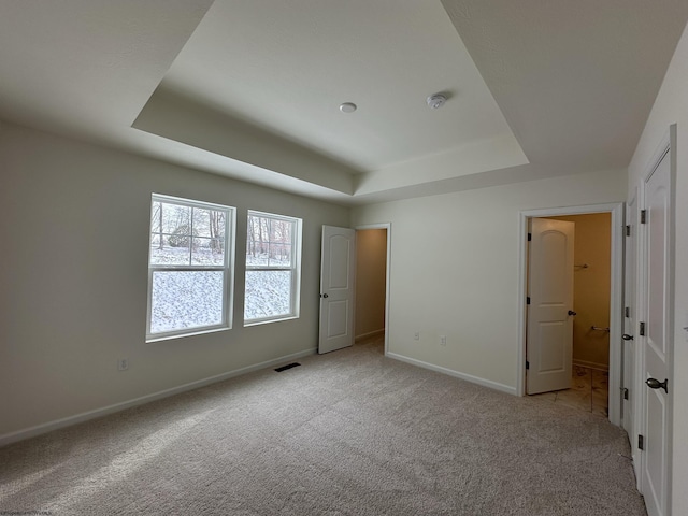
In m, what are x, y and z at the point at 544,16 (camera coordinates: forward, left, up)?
(1.14, -0.79, 0.96)

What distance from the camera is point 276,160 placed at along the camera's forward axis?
3148mm

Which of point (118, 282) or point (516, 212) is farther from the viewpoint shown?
point (516, 212)

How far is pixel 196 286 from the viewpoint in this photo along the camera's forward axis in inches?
130

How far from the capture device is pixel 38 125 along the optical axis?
221cm

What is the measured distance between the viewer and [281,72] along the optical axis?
1957mm

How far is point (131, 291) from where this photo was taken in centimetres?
277

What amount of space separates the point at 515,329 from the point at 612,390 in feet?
3.01

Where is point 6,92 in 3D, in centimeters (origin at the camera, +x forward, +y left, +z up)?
(176, 207, 101)

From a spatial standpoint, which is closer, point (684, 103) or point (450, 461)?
point (684, 103)

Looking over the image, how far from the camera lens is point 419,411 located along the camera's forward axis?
2812 mm

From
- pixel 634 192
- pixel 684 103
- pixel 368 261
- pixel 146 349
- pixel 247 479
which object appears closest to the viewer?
pixel 684 103

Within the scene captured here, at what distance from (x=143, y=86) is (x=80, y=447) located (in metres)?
2.59

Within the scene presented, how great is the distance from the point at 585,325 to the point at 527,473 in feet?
10.7

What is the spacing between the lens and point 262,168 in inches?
120

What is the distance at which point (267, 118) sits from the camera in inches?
103

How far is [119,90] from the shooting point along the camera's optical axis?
1.75 m

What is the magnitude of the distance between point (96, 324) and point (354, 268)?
347 cm

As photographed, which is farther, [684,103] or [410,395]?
[410,395]

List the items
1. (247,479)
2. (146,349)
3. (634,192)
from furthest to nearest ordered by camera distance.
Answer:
(146,349) → (634,192) → (247,479)

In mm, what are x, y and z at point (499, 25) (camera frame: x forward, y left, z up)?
(1188, -642, 962)

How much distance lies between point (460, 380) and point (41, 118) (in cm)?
474

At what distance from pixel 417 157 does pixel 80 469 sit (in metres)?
4.05
